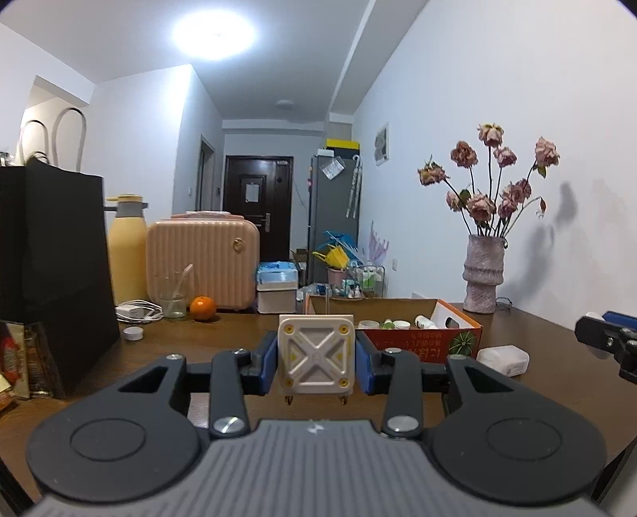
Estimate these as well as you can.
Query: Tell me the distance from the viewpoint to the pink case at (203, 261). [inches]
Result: 27.5 inches
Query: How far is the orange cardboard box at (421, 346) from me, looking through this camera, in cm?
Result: 46.8 centimetres
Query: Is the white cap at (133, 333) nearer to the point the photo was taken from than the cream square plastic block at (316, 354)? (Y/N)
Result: N
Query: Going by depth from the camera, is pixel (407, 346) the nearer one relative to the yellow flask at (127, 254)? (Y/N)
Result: Y
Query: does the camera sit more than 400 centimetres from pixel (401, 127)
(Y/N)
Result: N
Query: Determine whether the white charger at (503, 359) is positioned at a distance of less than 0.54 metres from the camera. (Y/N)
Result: Y
